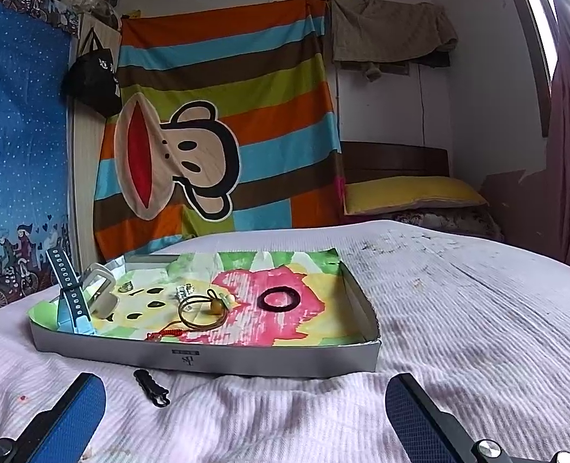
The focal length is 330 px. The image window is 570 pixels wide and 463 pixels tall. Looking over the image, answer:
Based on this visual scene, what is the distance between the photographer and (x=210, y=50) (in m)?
1.716

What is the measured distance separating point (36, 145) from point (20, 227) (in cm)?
32.9

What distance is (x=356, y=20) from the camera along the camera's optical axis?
1.667 meters

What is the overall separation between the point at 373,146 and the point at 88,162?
1504 mm

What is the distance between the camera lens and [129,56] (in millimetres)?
1577

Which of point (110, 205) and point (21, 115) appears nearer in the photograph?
point (21, 115)

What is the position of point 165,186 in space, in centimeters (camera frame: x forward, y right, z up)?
(148.7, -55.0, 22.3)

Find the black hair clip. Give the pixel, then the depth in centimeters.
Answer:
(151, 387), 23.0 centimeters

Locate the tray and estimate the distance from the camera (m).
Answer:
(267, 363), 0.253 m

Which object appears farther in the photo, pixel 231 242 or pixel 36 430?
pixel 231 242

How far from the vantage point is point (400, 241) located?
59.4cm

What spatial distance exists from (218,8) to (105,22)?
29.91 inches

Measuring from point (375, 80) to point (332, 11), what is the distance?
0.499 metres

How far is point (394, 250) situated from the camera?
0.562m

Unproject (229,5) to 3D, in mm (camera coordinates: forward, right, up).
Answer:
(1819, -303, 1521)

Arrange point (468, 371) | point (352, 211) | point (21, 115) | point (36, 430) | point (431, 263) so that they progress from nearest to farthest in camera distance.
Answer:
point (36, 430) → point (468, 371) → point (431, 263) → point (21, 115) → point (352, 211)

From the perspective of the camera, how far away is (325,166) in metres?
1.611

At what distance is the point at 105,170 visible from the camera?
1.475 m

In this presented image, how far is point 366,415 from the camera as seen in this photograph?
0.199 m
